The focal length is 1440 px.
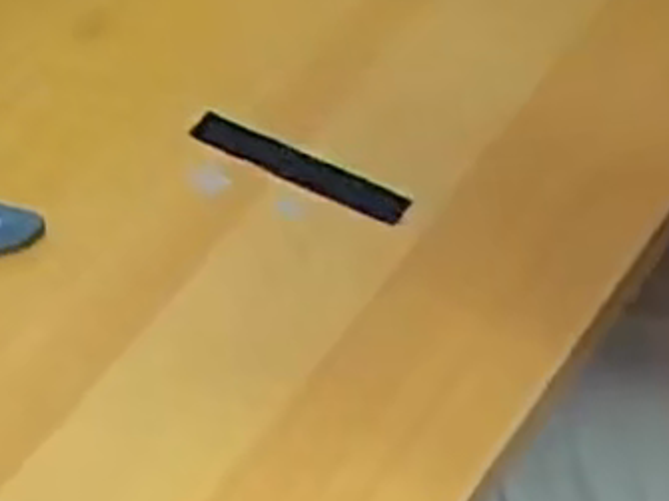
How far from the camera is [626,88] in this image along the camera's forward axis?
1.310 feet

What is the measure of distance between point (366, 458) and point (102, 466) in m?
0.063

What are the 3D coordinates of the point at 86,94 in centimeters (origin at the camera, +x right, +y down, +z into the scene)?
(-7.2, -4.5, 42.9)

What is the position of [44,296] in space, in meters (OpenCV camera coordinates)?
(-0.075, 0.012, 0.380)

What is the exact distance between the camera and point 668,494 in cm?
39.4

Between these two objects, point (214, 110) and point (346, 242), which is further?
point (214, 110)

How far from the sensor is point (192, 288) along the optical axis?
37.3 cm

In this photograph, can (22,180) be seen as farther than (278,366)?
Yes

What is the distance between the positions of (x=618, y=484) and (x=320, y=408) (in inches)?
4.00

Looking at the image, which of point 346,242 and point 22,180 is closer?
point 346,242

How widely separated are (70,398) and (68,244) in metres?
0.051

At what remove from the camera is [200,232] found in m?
0.384

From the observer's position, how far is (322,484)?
0.329 m

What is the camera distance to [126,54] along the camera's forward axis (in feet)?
1.416

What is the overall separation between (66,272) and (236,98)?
0.228 feet

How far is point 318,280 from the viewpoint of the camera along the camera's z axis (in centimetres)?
36.8

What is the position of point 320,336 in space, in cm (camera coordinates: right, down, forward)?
(-0.3, 2.1, 35.6)

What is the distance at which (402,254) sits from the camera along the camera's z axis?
368mm

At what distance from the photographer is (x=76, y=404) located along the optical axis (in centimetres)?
35.7

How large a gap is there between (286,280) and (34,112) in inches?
4.30
